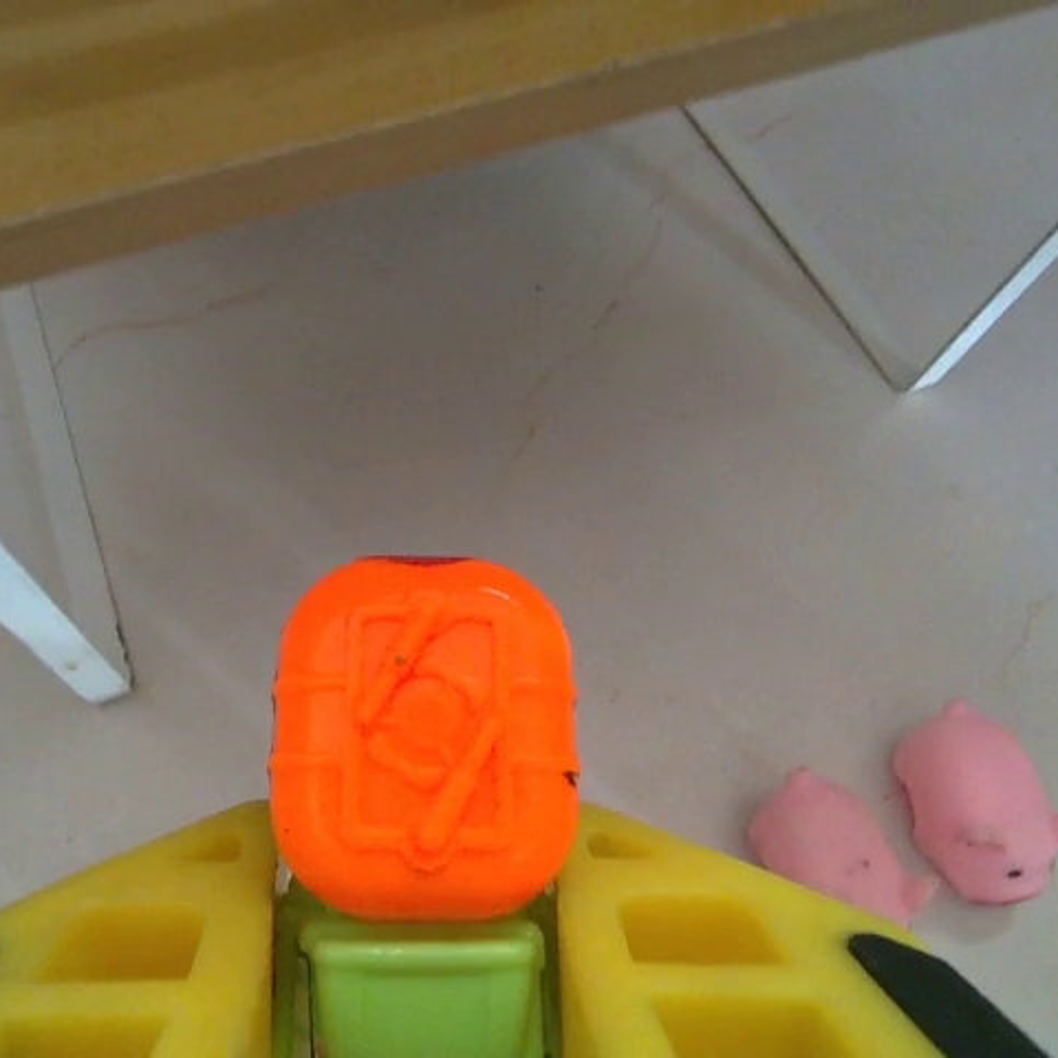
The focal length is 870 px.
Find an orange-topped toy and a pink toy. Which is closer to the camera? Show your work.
Orange-topped toy: pixel (426, 799), depth: about 6.6 cm
Pink toy: pixel (988, 827), depth: about 21.0 cm
Comparison: 6.6 < 21.0
Closer: orange-topped toy
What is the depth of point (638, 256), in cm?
32.3
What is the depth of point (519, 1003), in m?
0.068
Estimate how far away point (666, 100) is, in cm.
14.1
